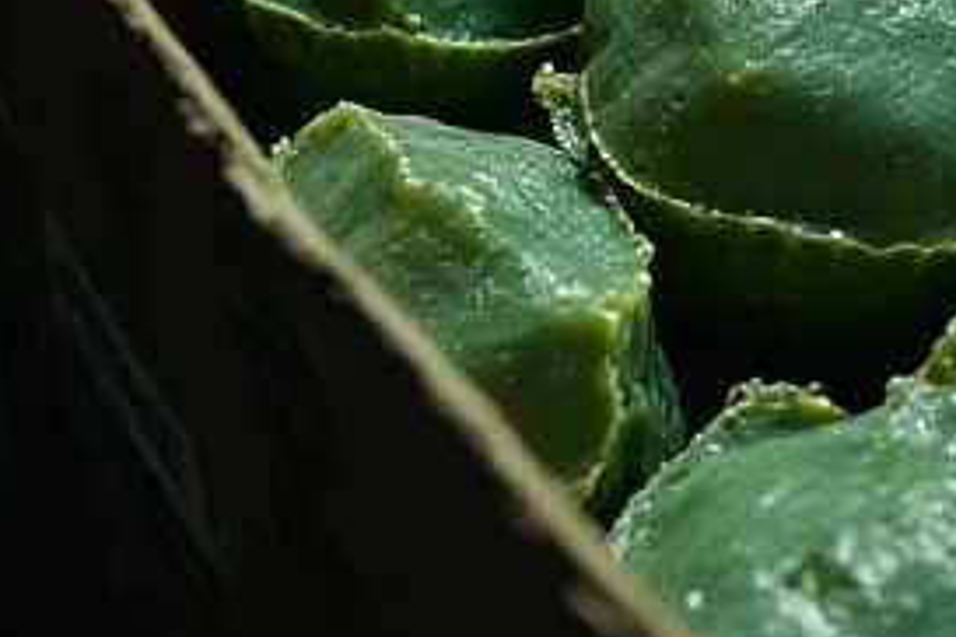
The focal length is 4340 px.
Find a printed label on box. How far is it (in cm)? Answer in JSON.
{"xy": [131, 397], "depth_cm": 86.2}
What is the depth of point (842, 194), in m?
0.841
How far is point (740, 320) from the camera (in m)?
0.858
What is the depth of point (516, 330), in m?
0.815
